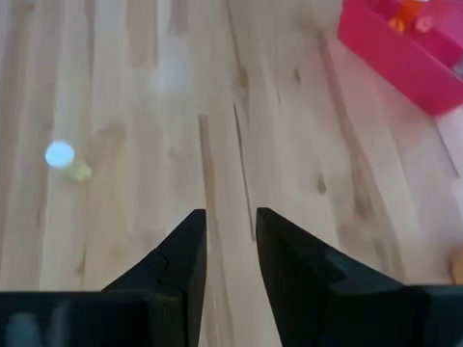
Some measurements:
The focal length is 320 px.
> Hey, how wide's the white cap @ (60, 150) in millimeters?
27 mm
> From where this photo was taken, how far away is the white cap @ (60, 150) in millimeters?
302 mm
